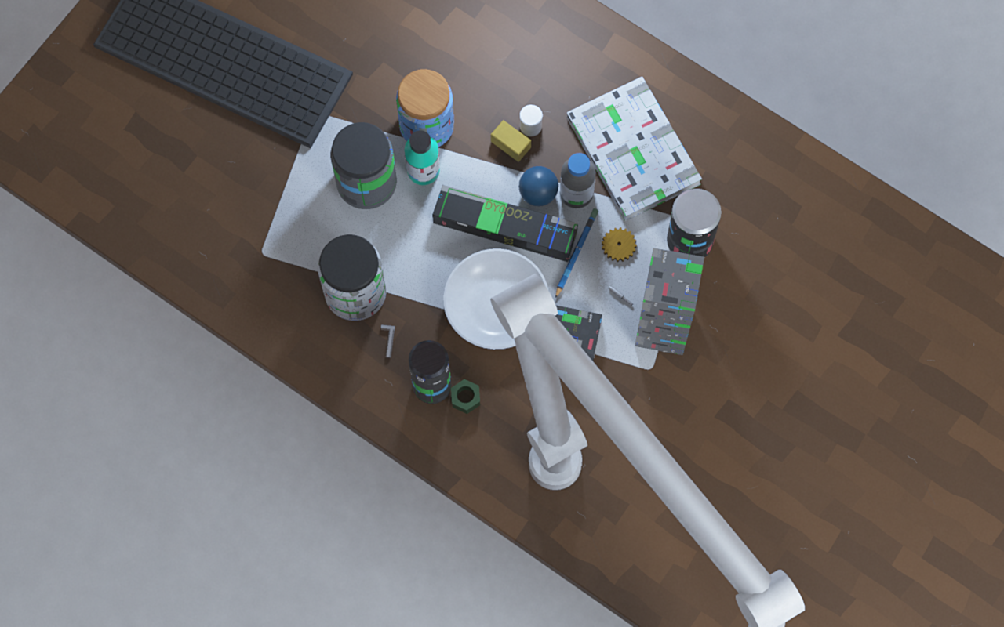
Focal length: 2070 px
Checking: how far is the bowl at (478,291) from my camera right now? 290 cm
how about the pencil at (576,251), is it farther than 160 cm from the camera yes
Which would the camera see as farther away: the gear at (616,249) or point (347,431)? point (347,431)
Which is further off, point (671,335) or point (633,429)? point (671,335)
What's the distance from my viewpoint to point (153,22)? 302 cm
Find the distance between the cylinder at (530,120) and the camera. 294 cm
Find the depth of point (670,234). 288 cm
